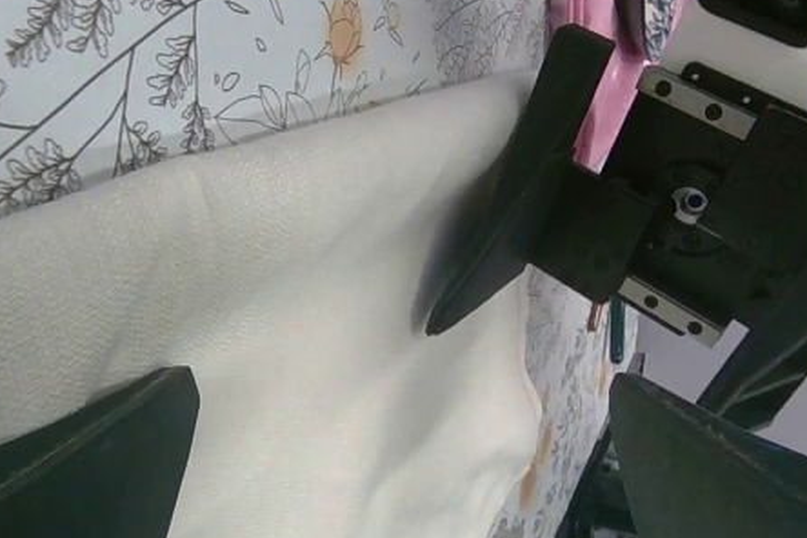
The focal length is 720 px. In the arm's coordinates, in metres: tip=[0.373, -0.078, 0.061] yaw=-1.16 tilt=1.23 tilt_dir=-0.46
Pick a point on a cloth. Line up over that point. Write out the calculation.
Cloth: at (360, 446)
Going straight down, the gripper lands at: (232, 357)
Error right in the image ≈ 0.065 m
Error up in the image ≈ -0.049 m
Image right, in the arm's axes = (cos(yaw), sin(yaw)) = (cos(-1.16), sin(-1.16)) = (0.399, -0.917)
Image up, in the arm's axes = (-sin(yaw), cos(yaw)) = (0.917, 0.399)
Move = error right × image right + error up × image up = 0.065 × (0.399, -0.917) + (-0.049) × (0.917, 0.399) = (-0.019, -0.079) m
New position = tip + move = (0.373, -0.078) + (-0.019, -0.079) = (0.354, -0.157) m
Distance to move = √((-0.019)² + (-0.079)²) = 0.081 m
Lined up before the move (within 0.02 m)? 0.081 ≥ 0.02, so no
